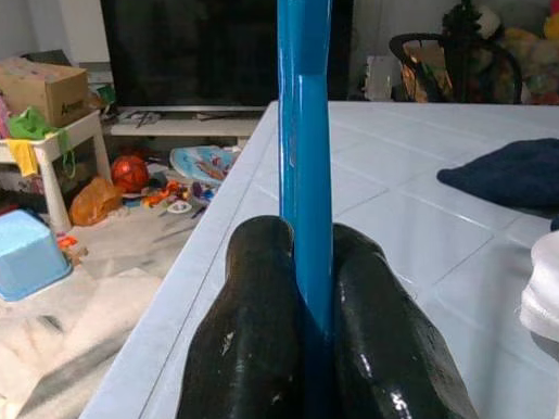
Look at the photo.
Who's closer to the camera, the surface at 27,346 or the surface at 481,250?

the surface at 481,250

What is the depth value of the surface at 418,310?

approximately 2.8 in

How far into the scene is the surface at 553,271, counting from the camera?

approximately 9.5 in

